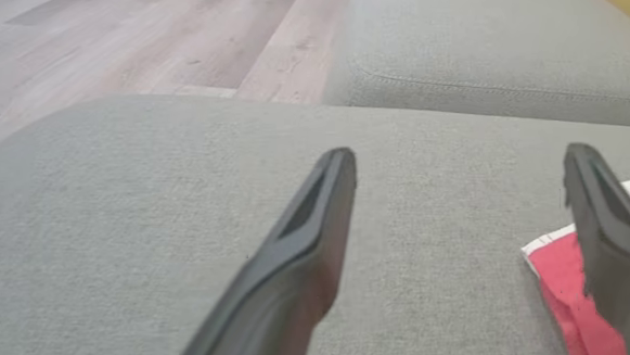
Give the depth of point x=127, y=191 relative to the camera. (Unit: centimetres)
The camera is 38.0 cm from point x=127, y=191.

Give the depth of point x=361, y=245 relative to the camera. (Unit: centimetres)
The camera is 31.7 cm from point x=361, y=245.

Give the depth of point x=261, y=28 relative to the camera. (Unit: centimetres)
The camera is 175.5 cm from point x=261, y=28.

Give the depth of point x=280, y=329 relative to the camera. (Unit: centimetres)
The camera is 7.6 cm from point x=280, y=329.

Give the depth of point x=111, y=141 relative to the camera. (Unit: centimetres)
The camera is 44.1 cm from point x=111, y=141.

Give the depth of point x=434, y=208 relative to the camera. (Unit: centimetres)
The camera is 34.3 cm from point x=434, y=208.

